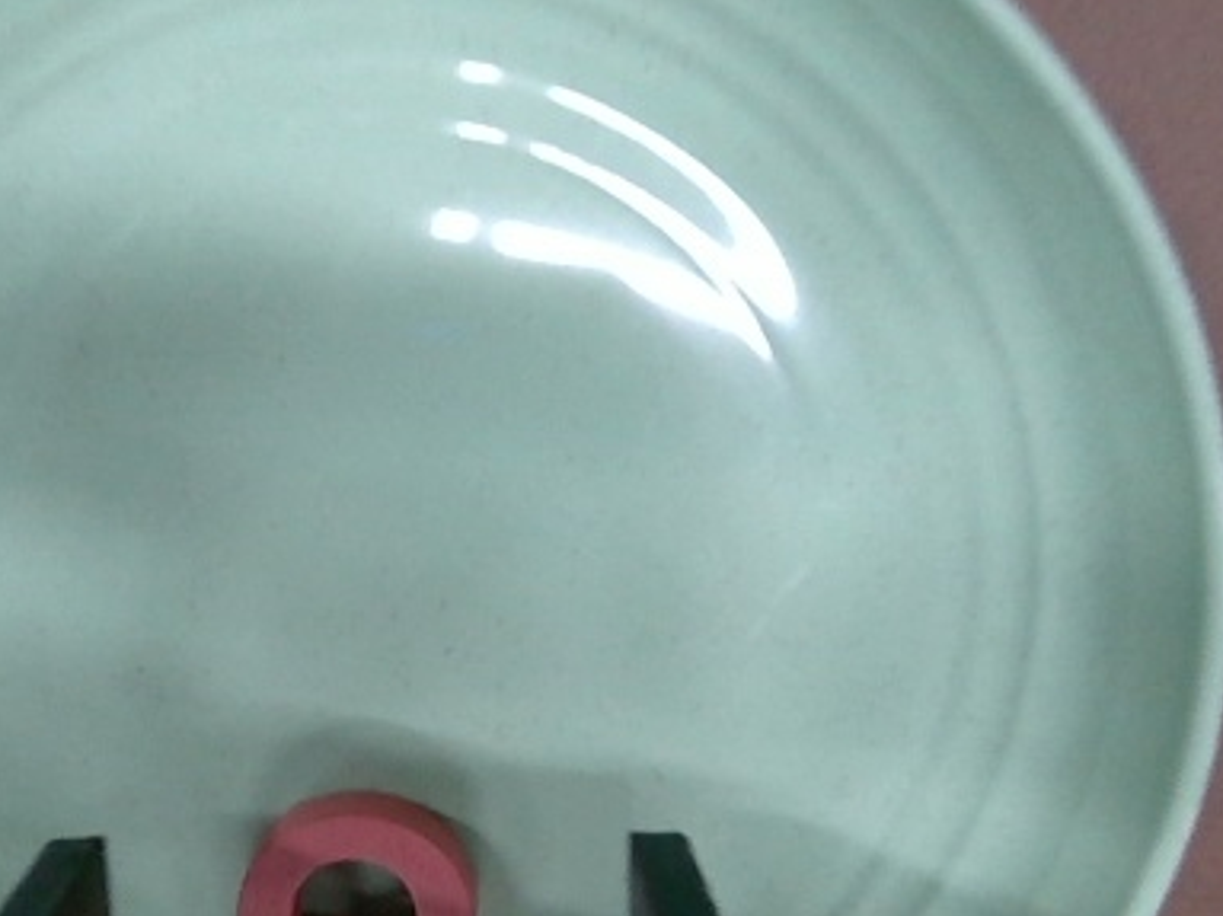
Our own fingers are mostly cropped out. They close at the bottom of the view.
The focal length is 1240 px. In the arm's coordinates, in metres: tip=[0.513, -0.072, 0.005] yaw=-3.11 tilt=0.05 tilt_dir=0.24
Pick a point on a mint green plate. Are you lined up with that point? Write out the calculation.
Mint green plate: at (381, 145)
Where the gripper would land: (367, 883)
Offset right in the picture: about 0.003 m
Offset up in the picture: about 0.097 m
Picture right, in the arm's axes = (cos(yaw), sin(yaw)) = (cos(-3.11), sin(-3.11)) = (-1.000, -0.032)
Picture up, in the arm's axes = (-sin(yaw), cos(yaw)) = (0.032, -1.000)
Move = offset right * picture right + offset up * picture up = 0.003 * (-1.000, -0.032) + 0.097 * (0.032, -1.000) = (0.000, -0.097) m
Target = tip + move = (0.513, -0.072) + (0.000, -0.097) = (0.513, -0.169) m
Length of the move = sqrt(0.000^2 + (-0.097)^2) = 0.097 m
Lined up (within 0.02 m)? 0.097 >= 0.02, so no
